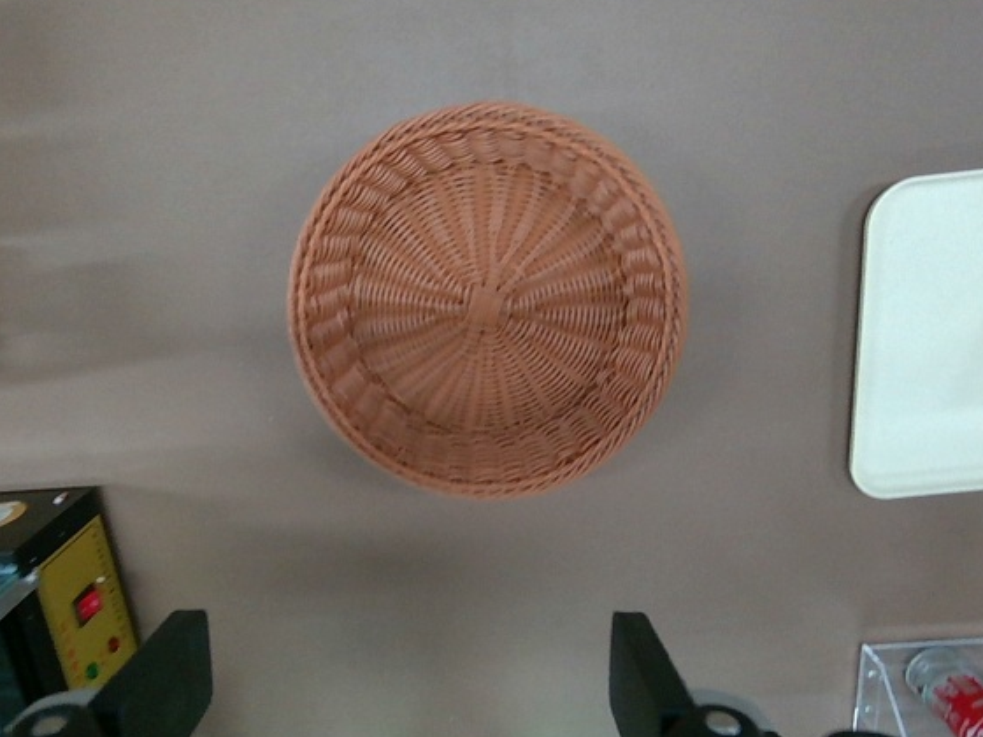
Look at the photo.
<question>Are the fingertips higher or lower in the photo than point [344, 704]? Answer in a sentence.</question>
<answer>In the photo, the fingertips appear higher than point [344, 704].</answer>
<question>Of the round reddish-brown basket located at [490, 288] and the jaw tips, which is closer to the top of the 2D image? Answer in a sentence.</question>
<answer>The round reddish-brown basket located at [490, 288] is closer to the top edge than the jaw tips.</answer>
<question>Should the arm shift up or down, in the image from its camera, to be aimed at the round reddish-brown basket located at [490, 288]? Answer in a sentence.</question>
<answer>Head up to aim at the round reddish-brown basket.</answer>
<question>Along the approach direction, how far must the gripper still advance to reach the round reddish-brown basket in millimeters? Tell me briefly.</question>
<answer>About 392 mm along the axis.</answer>
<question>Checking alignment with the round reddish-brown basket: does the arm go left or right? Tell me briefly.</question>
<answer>Right!</answer>
